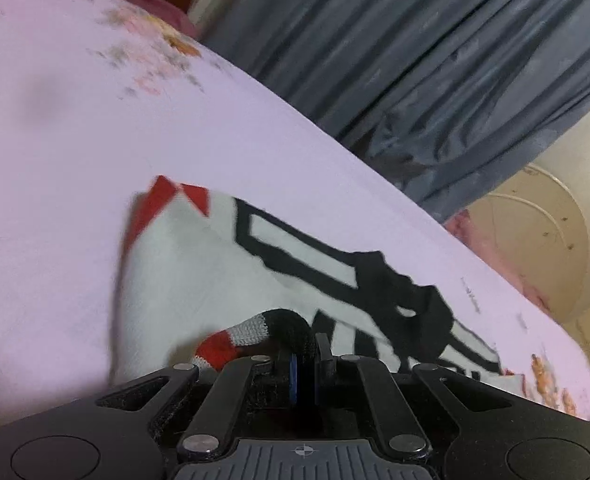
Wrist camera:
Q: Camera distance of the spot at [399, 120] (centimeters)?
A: 140.2 centimeters.
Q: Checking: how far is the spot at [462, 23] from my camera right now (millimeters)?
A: 1119 millimeters.
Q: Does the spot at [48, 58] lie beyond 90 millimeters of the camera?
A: Yes.
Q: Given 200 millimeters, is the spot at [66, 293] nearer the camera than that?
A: Yes.
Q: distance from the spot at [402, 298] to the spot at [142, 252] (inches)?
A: 9.6 inches.
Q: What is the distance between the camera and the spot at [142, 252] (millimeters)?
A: 168 millimeters.
